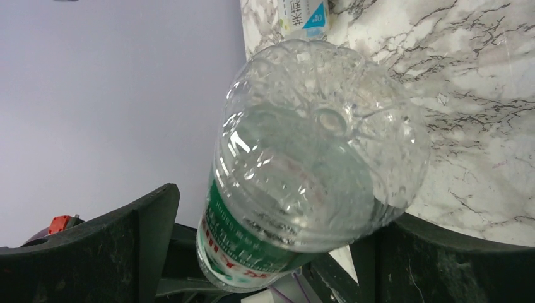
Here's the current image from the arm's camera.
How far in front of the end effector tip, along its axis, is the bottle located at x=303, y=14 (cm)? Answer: 26
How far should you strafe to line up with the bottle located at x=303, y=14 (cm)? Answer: 5 to the right
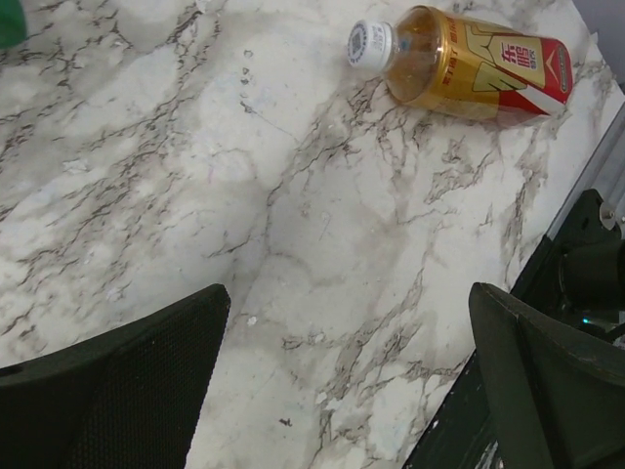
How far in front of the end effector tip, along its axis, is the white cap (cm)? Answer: 18
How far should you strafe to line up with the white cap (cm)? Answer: 1 to the right
